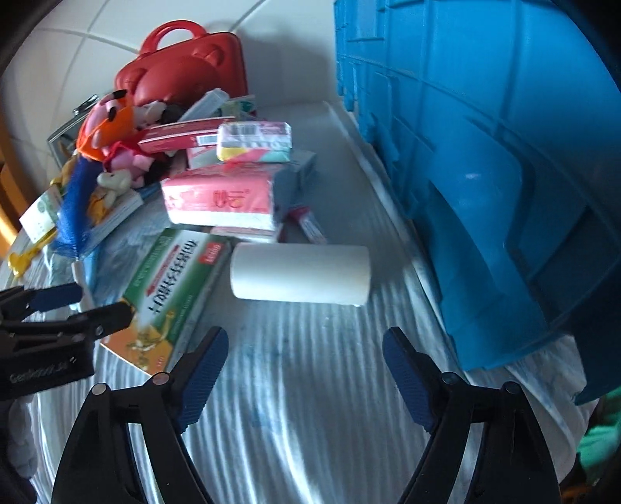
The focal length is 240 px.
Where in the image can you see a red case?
(186,74)

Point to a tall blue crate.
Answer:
[485,175]

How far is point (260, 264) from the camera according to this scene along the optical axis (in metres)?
0.16

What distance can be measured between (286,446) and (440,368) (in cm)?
12.3

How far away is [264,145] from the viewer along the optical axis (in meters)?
0.21

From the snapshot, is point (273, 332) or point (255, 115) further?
point (255, 115)

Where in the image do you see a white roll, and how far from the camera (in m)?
(301,273), 0.163 m

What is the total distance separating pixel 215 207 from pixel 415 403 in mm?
201

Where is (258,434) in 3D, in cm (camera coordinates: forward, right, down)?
(12.7, -3.2, 11.2)

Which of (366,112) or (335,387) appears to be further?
(366,112)

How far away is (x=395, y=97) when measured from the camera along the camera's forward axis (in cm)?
11.8

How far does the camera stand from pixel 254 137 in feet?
0.67

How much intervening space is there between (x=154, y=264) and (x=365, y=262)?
0.19 m

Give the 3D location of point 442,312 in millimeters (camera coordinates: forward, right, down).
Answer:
(169, 110, 39)

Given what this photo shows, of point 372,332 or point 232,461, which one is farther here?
point 372,332

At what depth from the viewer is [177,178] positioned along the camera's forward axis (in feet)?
0.64

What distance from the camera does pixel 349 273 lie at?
162 millimetres

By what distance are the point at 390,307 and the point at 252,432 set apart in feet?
0.46

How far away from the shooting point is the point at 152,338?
0.15 meters

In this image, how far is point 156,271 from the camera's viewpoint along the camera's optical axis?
0.19m
